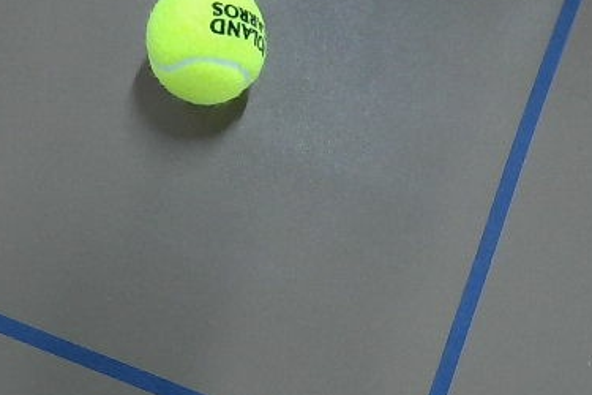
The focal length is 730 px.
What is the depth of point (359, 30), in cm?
45.2
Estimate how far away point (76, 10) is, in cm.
44.8
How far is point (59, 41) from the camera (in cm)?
44.5
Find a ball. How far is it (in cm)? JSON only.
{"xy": [206, 37], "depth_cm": 38.2}
